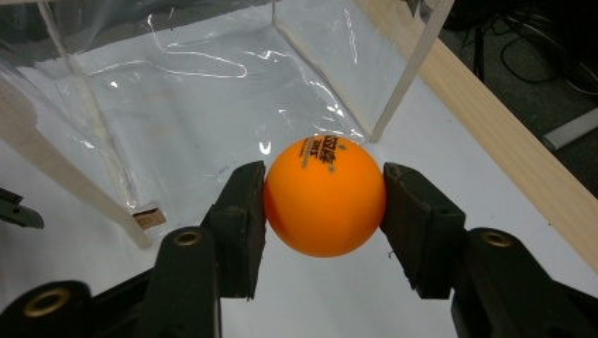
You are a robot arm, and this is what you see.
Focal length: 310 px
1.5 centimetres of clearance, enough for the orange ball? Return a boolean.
false
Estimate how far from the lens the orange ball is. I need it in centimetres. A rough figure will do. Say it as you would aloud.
seven centimetres
